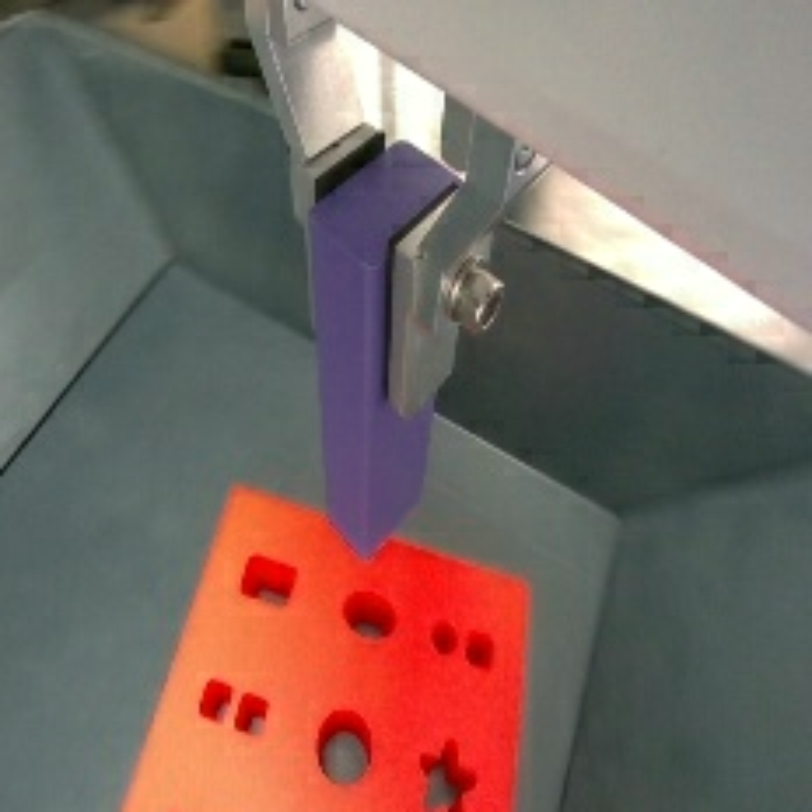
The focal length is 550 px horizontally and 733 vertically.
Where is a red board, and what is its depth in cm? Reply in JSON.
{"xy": [295, 645], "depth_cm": 37.2}
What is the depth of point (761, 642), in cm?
34.1
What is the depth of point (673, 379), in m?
0.398
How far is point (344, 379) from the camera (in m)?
0.157
